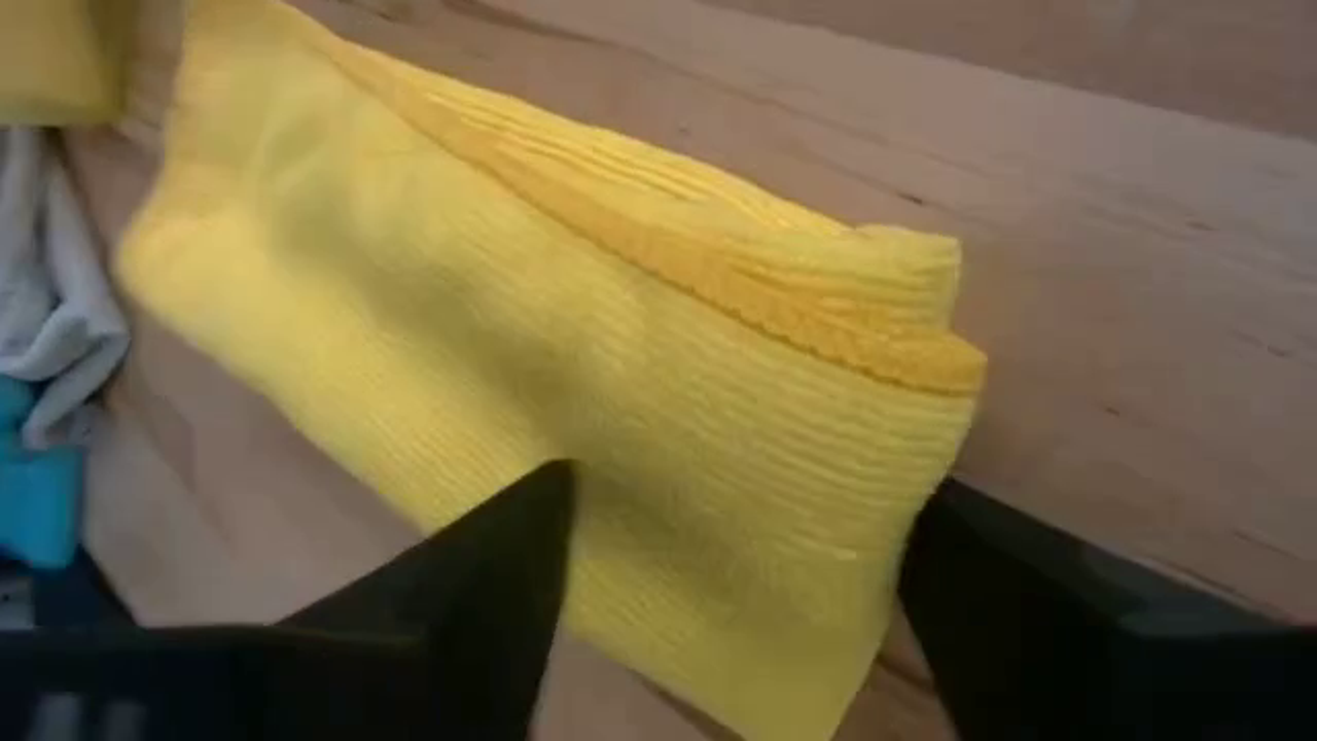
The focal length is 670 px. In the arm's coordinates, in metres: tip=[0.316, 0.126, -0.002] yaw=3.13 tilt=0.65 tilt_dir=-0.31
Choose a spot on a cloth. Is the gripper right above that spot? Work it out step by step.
Cloth: at (505, 295)
Where the gripper would land: (730, 486)
Offset right in the image: about -0.041 m
Offset up in the image: about 0.030 m
Image right, in the arm's axes = (cos(yaw), sin(yaw)) = (cos(3.13), sin(3.13)) = (-1.000, 0.012)
Image up, in the arm's axes = (-sin(yaw), cos(yaw)) = (-0.012, -1.000)
Move = offset right * image right + offset up * image up = -0.041 * (-1.000, 0.012) + 0.030 * (-0.012, -1.000) = (0.041, -0.030) m
Target = tip + move = (0.316, 0.126) + (0.041, -0.030) = (0.357, 0.096) m
Length of the move = sqrt(0.041^2 + (-0.030)^2) = 0.051 m
Lined up (within 0.02 m)? 0.051 >= 0.02, so no
